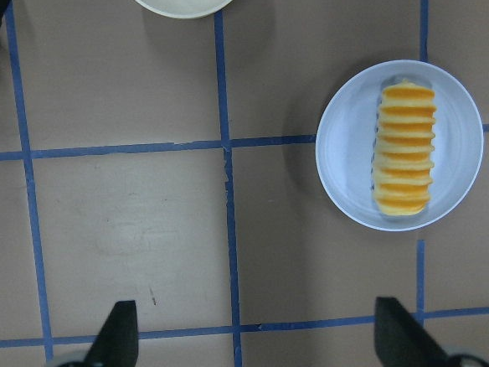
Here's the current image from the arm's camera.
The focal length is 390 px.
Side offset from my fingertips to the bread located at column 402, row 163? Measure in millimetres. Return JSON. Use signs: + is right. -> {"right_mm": 195}
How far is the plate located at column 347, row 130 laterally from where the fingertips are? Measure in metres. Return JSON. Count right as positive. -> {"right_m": 0.138}
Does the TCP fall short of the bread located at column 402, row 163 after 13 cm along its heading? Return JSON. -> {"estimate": true}
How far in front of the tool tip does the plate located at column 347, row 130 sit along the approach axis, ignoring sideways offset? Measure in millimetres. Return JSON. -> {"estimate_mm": 320}
